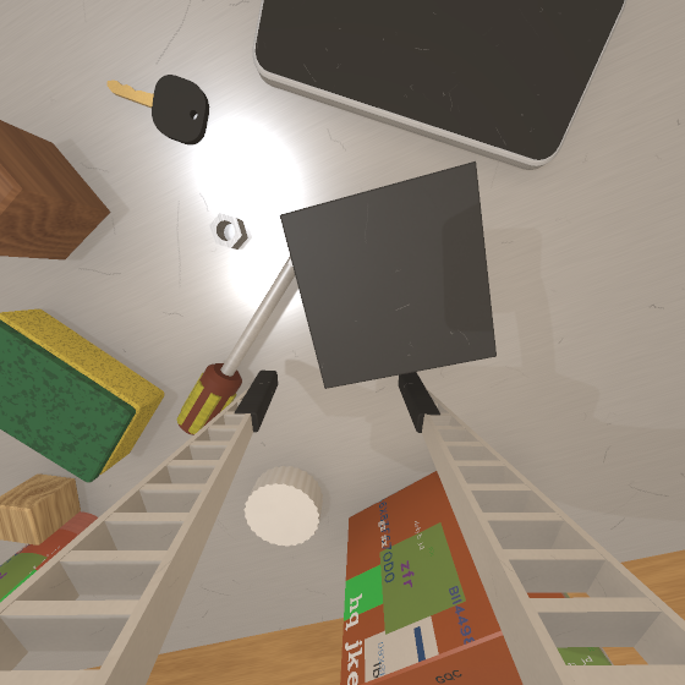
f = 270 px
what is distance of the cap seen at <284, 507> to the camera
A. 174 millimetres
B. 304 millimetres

A

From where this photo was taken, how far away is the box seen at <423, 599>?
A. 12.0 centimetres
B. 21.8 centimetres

A

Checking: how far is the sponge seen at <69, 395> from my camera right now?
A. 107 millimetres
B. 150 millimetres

B

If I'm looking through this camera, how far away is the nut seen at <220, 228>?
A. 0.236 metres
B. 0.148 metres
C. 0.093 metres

B

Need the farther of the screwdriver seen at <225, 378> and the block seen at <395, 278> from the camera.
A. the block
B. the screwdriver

B

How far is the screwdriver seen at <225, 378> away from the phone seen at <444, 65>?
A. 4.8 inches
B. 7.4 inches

B

